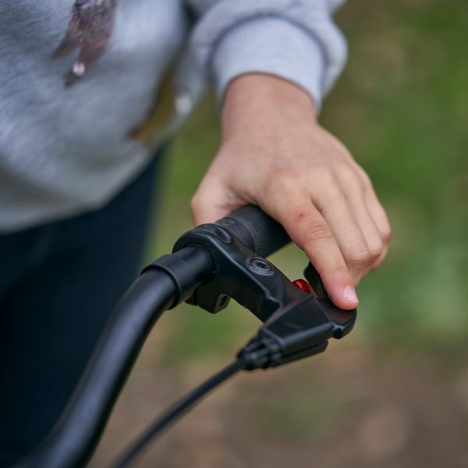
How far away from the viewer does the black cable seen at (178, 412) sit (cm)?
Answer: 53.9 centimetres.
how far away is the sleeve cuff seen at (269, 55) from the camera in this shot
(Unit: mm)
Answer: Close to 733 millimetres.
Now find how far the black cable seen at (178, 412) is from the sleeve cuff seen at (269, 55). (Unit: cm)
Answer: Close to 27.3 centimetres.
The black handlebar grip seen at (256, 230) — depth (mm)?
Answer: Approximately 640 millimetres.
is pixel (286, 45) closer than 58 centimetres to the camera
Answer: No.
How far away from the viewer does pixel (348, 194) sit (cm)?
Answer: 65.3 centimetres from the camera.
